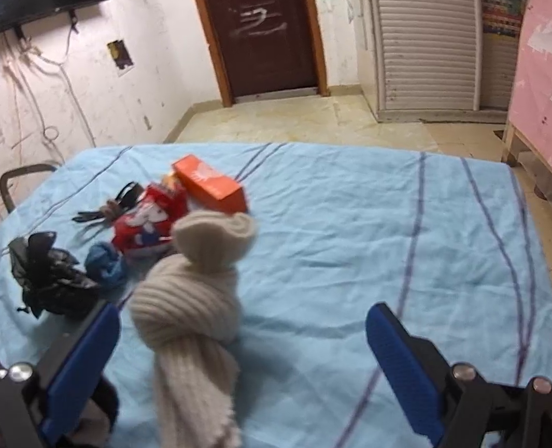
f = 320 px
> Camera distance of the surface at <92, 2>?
Looks like 1.142m.
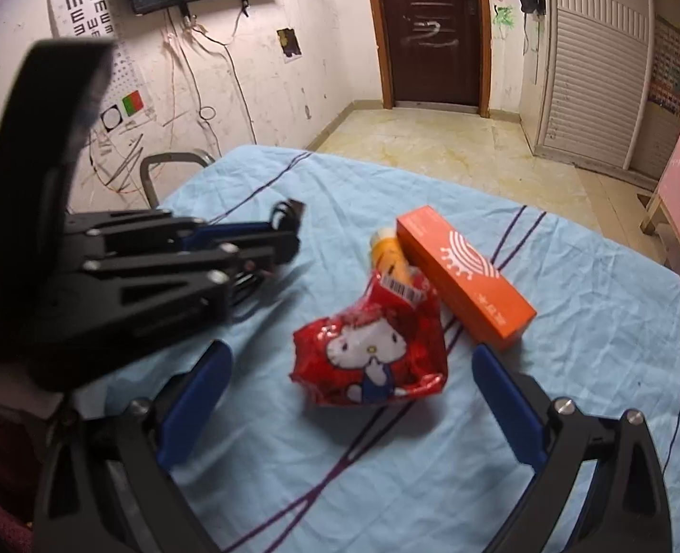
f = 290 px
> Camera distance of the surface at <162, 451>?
Looks like 0.057m.
